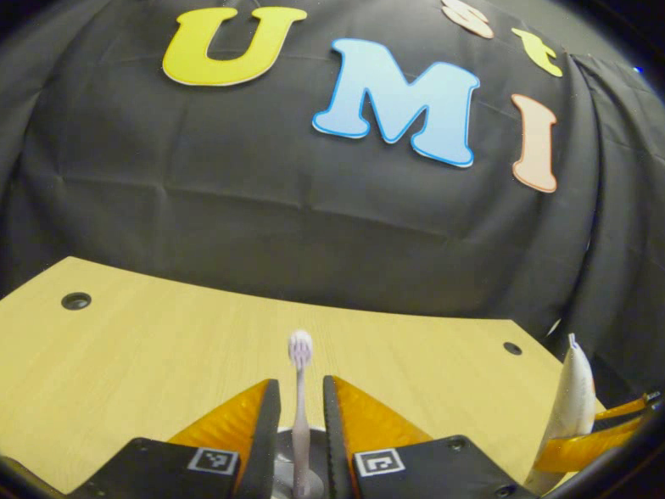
point x=293, y=66 depth estimate: 17.2 inches
camera range to point x=348, y=243: 22.5 inches
direct distance point x=410, y=238–point x=293, y=66: 19.5 inches
point x=82, y=352 compared to point x=410, y=238, nearer: Point x=82, y=352
farther item, point x=170, y=364 vs point x=124, y=156: Point x=124, y=156
measured depth of point x=382, y=189: 21.6 inches
